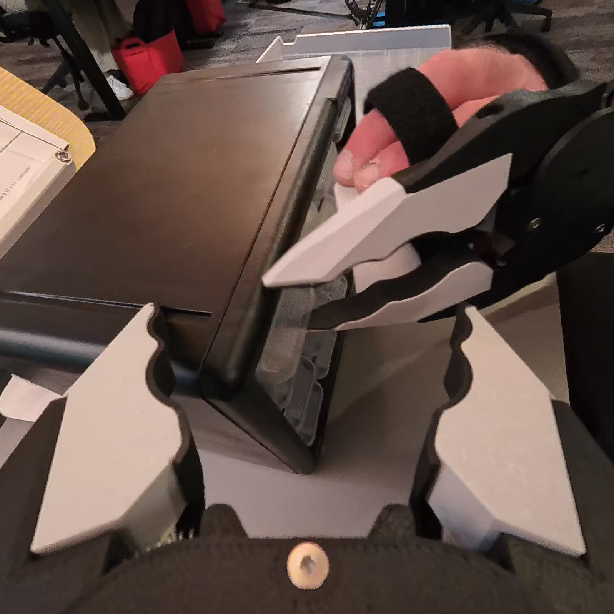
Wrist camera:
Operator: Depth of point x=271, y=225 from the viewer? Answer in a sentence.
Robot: Along the camera's viewing axis, point x=271, y=225 is 0.164 m out.
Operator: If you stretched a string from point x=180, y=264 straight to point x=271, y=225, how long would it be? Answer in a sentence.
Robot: Going straight from point x=180, y=264 to point x=271, y=225 covers 0.046 m.
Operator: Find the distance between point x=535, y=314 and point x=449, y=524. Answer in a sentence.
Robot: Measured in 3D, the distance from point x=535, y=314 to point x=449, y=524 is 0.349 m.
